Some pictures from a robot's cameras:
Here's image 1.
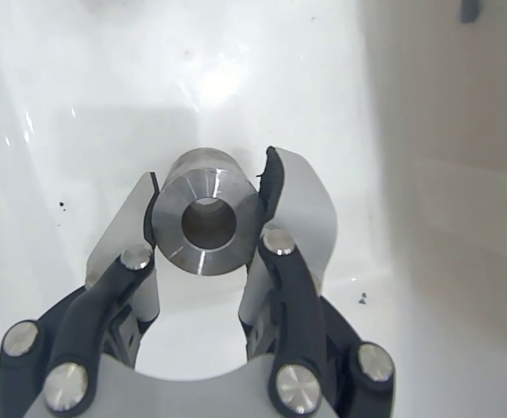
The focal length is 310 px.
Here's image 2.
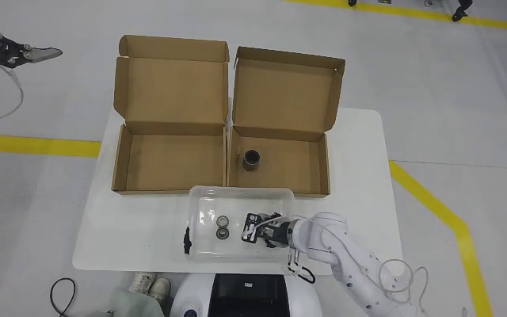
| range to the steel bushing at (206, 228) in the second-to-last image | 11.1 centimeters |
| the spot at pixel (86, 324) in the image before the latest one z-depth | 6.7 centimeters |
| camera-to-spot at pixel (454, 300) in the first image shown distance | 15.0 centimeters |
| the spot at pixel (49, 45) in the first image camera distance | 11.9 centimeters |
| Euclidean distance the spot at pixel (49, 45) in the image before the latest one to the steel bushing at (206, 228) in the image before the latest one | 11.1 centimeters |
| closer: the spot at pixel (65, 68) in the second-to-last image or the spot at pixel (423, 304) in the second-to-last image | the spot at pixel (65, 68) in the second-to-last image |
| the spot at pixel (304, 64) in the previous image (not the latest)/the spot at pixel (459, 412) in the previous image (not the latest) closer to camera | the spot at pixel (304, 64) in the previous image (not the latest) |
